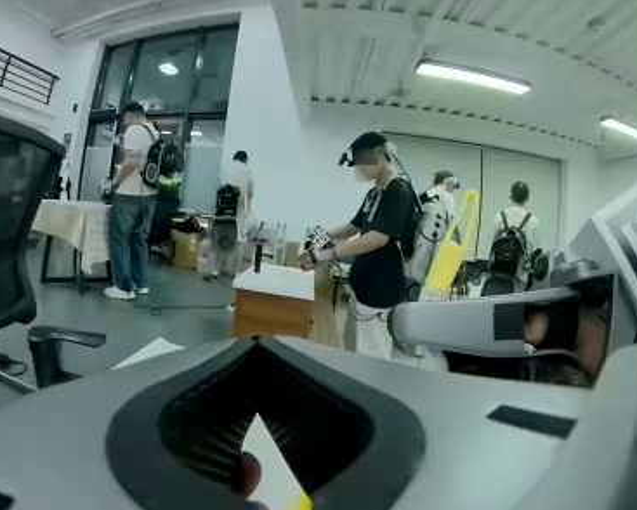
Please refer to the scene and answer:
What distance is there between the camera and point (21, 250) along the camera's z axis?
19.64 inches

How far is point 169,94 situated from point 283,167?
8.777 feet

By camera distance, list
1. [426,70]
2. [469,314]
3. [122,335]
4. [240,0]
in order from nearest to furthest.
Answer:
[469,314] → [122,335] → [426,70] → [240,0]

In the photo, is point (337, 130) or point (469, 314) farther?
point (337, 130)

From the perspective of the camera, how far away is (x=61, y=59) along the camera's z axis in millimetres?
2777

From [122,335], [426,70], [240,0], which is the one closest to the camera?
[122,335]

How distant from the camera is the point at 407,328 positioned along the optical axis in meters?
0.165

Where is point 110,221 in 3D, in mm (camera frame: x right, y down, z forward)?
(-1557, -217, 1564)

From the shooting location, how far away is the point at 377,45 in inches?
86.01

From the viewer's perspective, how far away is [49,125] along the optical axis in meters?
3.006

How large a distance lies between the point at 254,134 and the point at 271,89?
30.84 inches

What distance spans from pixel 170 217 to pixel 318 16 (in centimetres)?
307.9

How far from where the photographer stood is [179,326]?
1.620 meters

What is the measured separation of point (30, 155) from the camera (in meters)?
0.383

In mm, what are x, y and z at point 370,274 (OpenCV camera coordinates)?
(259, 100, 1346)

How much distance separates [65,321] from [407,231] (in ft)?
6.768

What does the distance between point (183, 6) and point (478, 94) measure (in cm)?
497.2

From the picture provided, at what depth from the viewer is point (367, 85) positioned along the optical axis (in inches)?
119.91

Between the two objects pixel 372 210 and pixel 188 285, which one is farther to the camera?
pixel 188 285

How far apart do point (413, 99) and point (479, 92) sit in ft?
2.962

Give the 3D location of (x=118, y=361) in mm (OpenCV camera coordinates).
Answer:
(-967, 591, 1059)

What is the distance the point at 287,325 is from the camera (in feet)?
4.291
